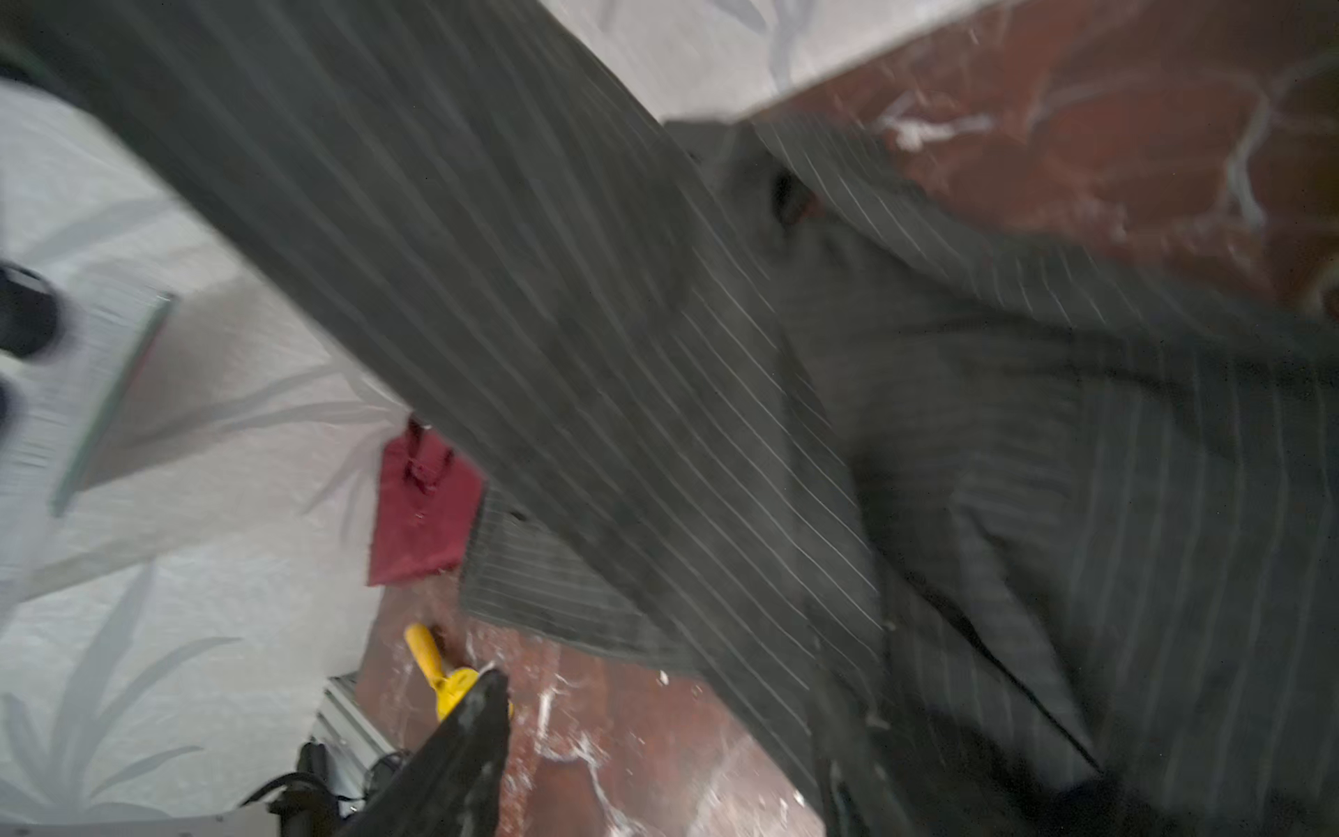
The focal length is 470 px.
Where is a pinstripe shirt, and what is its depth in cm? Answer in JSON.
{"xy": [918, 472], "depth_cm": 29.1}
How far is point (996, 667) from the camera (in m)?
0.240
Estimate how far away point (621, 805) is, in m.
0.362
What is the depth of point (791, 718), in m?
0.144
